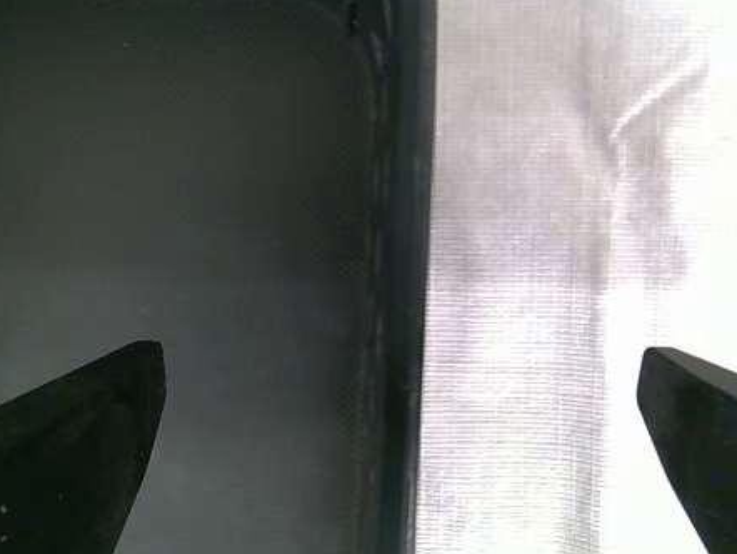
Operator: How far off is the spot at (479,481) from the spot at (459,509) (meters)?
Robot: approx 0.008 m
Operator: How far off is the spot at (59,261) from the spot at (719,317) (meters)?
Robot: approx 0.141 m
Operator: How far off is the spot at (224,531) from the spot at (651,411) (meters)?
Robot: approx 0.092 m
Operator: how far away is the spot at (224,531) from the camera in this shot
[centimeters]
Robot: It's about 14.3 cm away.
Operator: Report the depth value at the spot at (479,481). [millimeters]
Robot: It's about 143 mm away.
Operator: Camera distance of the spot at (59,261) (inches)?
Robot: Maybe 5.4 in.
